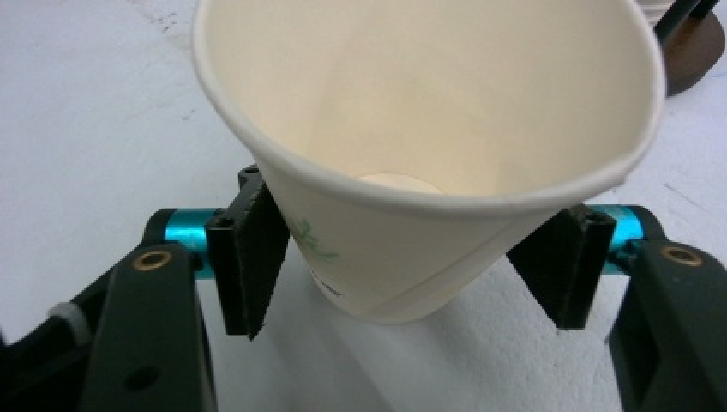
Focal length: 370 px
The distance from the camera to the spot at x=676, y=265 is 6.1 cm.
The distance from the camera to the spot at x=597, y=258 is 7.1 cm.
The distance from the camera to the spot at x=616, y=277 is 11.6 cm.
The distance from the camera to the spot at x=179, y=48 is 18.2 cm.
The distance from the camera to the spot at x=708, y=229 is 12.7 cm.
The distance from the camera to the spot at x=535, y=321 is 10.9 cm.
